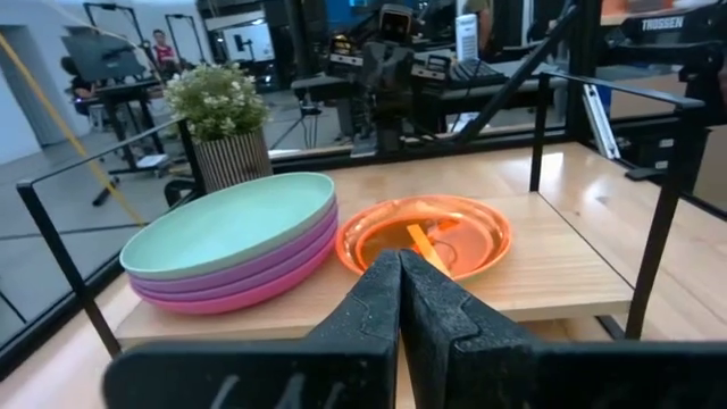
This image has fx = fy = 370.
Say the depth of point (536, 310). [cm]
25.9 centimeters
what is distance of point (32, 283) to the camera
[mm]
2285 millimeters
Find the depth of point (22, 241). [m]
2.920 meters
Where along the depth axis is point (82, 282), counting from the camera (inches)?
10.4 inches
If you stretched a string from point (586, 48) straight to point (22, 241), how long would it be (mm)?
3924 millimeters
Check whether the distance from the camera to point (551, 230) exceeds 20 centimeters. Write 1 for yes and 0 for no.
1
